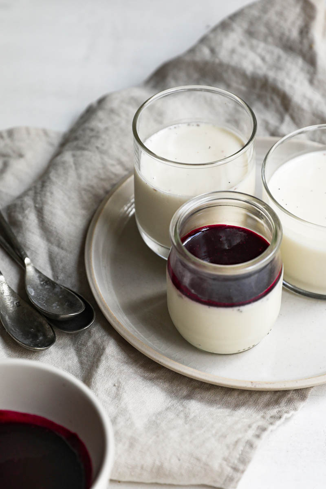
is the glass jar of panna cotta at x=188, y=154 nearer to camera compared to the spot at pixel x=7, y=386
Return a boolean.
False
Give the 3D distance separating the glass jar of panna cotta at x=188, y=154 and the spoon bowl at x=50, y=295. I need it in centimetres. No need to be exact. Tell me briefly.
About 13 cm.
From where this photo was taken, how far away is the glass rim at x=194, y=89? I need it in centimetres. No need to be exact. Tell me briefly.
Estimated at 58 cm.
